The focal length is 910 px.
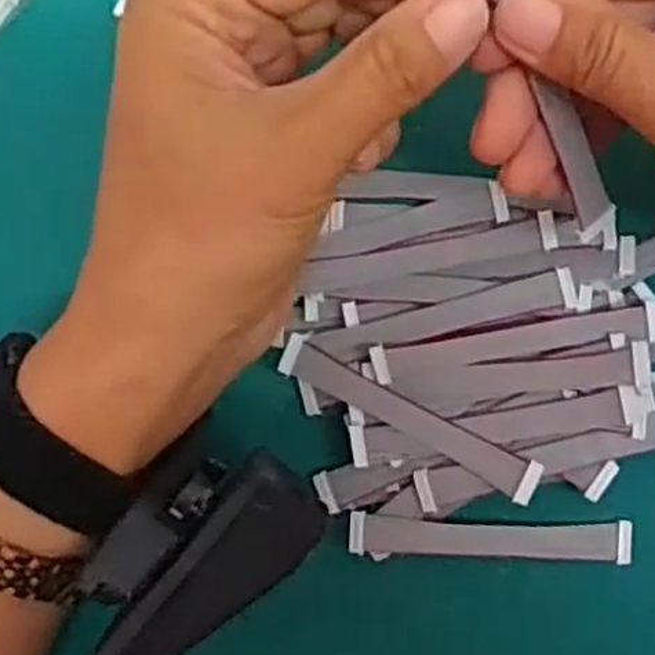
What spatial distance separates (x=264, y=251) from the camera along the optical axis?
218 mm

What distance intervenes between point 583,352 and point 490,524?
0.205 feet

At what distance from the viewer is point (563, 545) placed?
0.921ft

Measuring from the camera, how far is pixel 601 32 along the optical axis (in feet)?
0.676

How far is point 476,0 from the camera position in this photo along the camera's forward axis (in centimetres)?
21.4

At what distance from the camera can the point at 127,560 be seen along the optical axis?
0.232m

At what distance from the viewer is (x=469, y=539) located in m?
0.286

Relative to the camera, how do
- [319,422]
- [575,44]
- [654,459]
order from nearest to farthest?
[575,44]
[654,459]
[319,422]

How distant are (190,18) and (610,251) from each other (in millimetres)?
138

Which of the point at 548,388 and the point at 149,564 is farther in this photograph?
the point at 548,388

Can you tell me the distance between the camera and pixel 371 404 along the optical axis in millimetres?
288

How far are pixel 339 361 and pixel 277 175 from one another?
0.295 feet

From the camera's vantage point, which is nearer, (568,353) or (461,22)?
(461,22)

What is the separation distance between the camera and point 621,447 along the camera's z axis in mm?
271

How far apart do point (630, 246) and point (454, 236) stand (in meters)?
0.055

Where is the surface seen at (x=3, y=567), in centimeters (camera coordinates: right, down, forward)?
(-8.2, 6.2, 24.3)

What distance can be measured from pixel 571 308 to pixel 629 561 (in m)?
0.083

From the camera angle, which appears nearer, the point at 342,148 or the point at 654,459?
the point at 342,148

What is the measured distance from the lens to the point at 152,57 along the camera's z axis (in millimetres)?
224

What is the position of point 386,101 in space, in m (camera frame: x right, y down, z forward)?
(0.014, -0.051, 0.214)

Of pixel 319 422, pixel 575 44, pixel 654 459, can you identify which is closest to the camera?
pixel 575 44

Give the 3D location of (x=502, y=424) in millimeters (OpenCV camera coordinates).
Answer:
(55, 30, 281)

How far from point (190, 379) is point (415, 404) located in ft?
0.265
